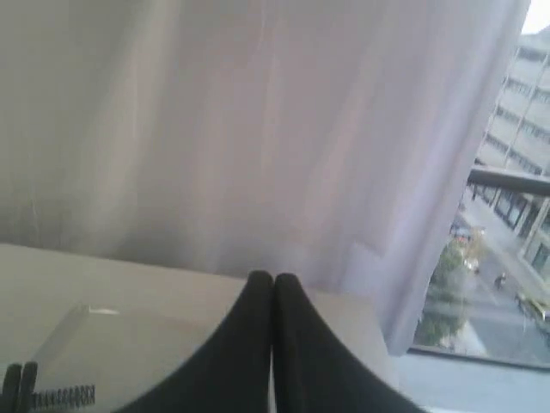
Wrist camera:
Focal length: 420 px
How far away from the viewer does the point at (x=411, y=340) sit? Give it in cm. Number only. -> 100.7
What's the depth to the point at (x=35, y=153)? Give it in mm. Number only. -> 822
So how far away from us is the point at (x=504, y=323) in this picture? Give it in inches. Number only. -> 74.9
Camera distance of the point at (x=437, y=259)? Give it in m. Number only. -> 0.896
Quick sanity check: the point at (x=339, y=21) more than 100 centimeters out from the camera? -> No.
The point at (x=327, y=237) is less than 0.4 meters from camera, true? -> No.
